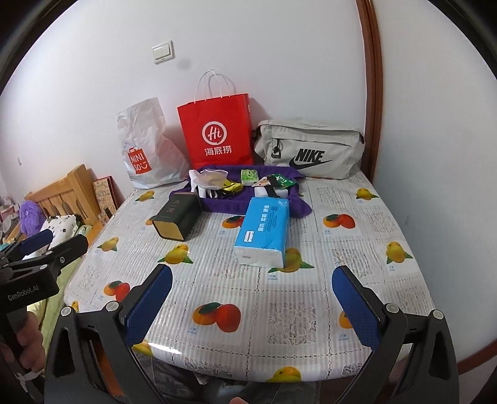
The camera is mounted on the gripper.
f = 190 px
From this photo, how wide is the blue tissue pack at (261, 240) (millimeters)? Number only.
89

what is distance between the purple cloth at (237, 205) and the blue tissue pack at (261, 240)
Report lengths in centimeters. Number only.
16.9

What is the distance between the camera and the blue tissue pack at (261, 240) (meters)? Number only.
0.339

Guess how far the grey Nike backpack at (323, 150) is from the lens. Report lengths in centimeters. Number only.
55.5

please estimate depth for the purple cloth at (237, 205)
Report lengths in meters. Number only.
0.483

